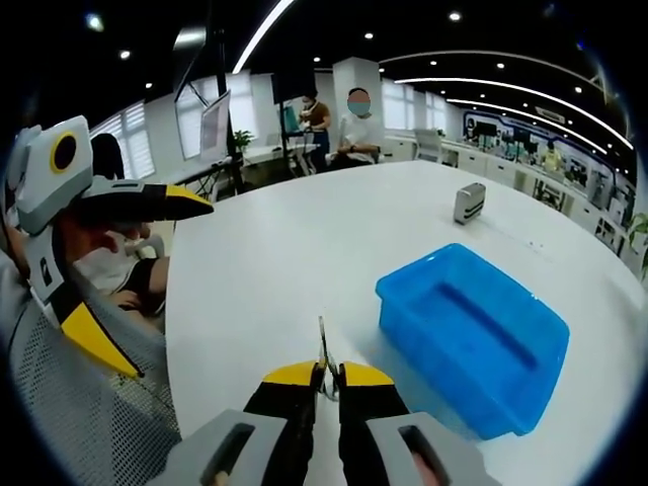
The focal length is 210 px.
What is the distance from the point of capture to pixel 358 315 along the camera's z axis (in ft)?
0.680

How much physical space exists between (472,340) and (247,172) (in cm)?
256.7

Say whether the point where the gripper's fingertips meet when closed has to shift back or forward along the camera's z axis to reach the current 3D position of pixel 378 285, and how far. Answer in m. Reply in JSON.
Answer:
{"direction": "forward", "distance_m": 0.040}

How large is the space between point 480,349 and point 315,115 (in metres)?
2.590

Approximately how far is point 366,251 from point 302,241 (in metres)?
0.103

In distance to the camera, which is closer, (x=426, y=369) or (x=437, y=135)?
(x=426, y=369)

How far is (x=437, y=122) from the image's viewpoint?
4.737 meters

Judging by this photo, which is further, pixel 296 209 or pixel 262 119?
pixel 262 119

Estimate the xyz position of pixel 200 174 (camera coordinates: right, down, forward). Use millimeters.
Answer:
(-389, -258, 544)

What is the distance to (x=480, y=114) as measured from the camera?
404.4 centimetres

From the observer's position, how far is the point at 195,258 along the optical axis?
1.045 ft

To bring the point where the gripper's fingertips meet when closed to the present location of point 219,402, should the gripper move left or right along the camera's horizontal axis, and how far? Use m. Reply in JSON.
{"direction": "left", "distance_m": 0.094}

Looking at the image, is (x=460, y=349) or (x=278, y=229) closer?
(x=460, y=349)

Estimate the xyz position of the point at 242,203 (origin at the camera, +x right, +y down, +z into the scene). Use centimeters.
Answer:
(-22.9, -14.9, 53.8)

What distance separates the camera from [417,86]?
3.986 m

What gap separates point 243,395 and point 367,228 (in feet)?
1.002

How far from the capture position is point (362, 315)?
20.7 cm

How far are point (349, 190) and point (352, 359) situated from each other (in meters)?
0.453

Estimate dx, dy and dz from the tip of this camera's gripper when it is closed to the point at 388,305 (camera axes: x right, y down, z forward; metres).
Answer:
(0.043, -0.025, 0.032)

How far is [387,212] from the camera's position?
0.410m

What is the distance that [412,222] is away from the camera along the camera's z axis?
368mm

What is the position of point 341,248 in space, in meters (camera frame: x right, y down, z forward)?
(0.022, -0.013, 0.311)

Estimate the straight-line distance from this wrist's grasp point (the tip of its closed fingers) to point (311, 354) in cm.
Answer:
5.7

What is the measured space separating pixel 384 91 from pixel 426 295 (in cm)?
558.5

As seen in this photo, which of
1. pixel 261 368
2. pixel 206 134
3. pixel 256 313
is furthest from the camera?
pixel 206 134

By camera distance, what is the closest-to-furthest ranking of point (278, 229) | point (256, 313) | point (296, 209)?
point (256, 313) → point (278, 229) → point (296, 209)

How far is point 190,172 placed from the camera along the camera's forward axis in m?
0.556
